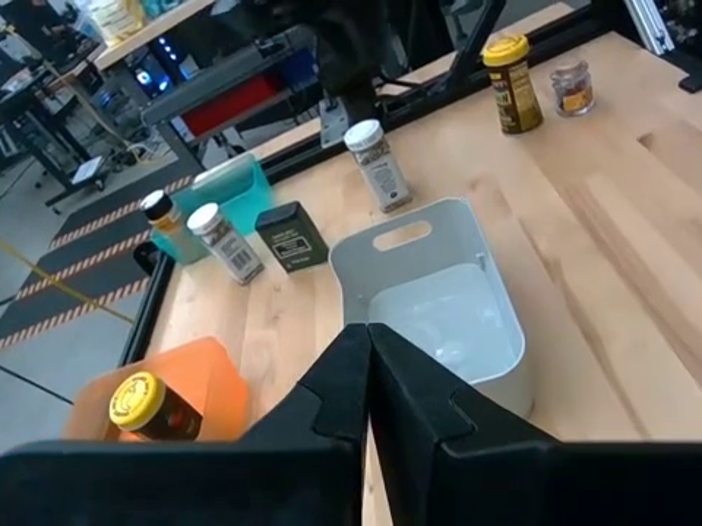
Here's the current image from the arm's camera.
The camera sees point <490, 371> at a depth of 0.39 m.
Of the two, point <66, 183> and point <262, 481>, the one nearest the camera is point <262, 481>.
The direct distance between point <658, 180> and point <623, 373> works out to 0.21 m.
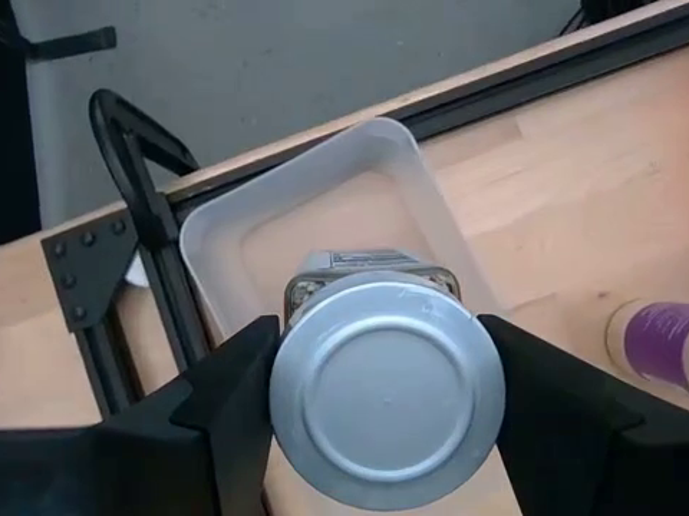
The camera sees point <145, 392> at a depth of 0.29 m.
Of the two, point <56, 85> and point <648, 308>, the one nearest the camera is point <648, 308>.
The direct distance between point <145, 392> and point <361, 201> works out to 0.18 m.
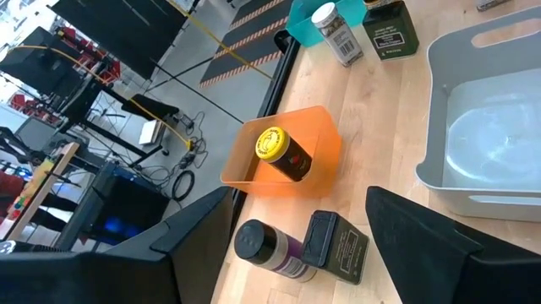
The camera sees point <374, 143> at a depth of 0.39 m.
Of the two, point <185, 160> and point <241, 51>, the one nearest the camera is point <185, 160>.
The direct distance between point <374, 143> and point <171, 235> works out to 0.37 m.
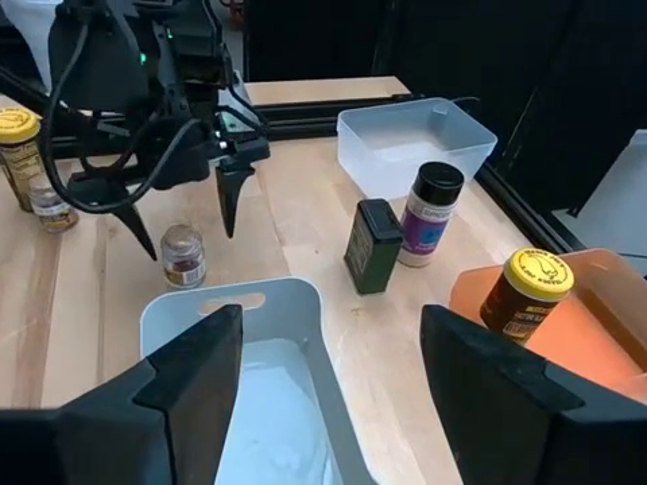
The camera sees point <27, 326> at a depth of 0.37 m.
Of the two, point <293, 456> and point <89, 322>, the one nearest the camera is point <293, 456>.
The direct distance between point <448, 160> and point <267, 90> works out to 0.34 m.
